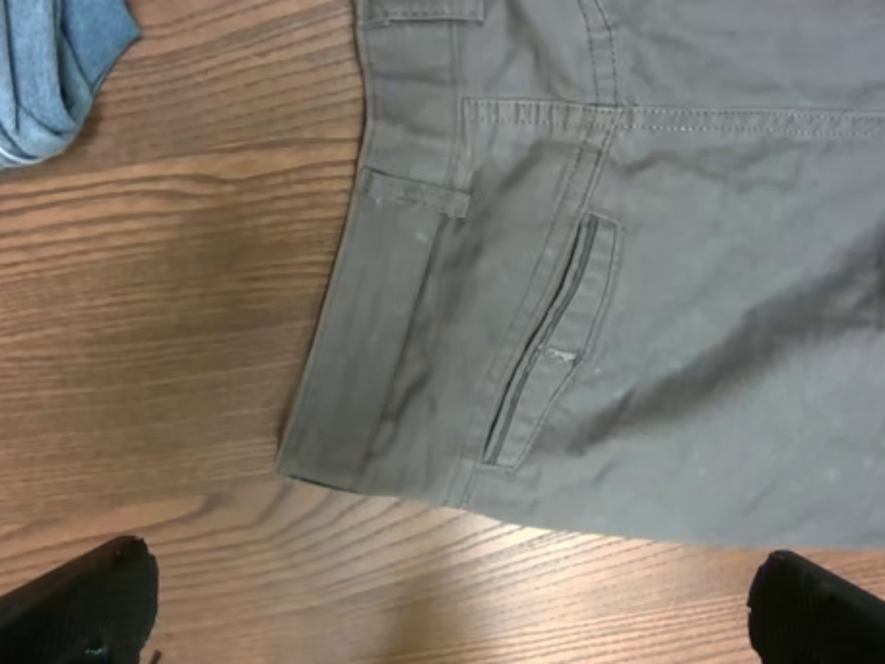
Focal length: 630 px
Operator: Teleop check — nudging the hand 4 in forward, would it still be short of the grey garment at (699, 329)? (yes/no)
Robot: yes
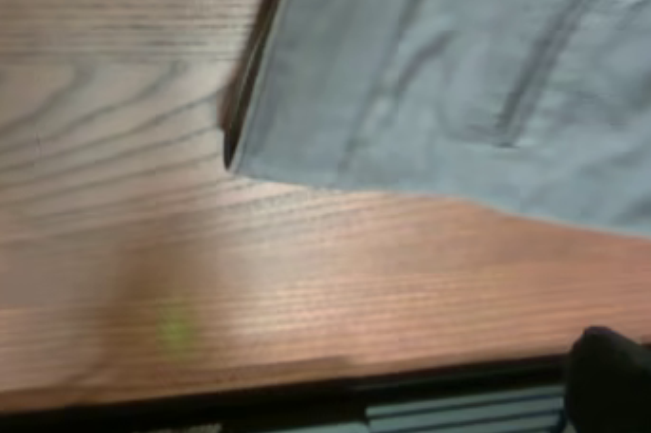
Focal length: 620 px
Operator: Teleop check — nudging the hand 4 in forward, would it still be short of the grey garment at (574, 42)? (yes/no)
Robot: yes
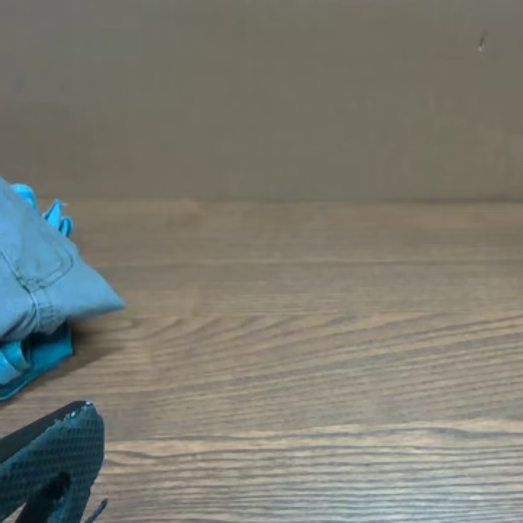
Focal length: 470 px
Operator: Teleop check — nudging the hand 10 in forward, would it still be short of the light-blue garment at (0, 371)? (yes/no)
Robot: no
